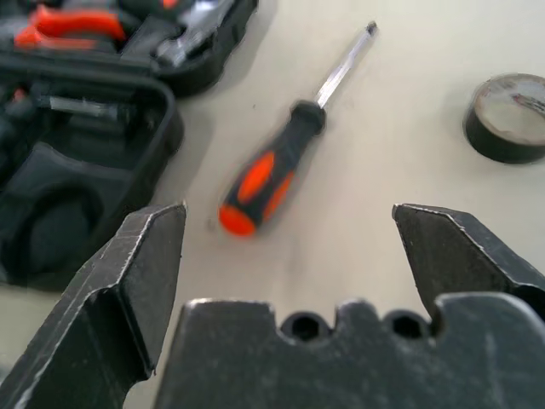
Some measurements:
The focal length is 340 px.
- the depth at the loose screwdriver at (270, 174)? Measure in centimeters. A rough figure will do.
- Approx. 18 cm
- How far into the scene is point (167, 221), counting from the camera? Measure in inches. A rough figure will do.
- Approx. 3 in
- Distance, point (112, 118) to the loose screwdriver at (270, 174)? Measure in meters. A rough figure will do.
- Approx. 0.12 m
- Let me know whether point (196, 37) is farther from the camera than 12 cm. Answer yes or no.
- Yes
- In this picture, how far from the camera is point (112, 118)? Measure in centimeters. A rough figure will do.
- Approx. 22 cm
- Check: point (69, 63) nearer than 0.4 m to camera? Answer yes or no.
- Yes
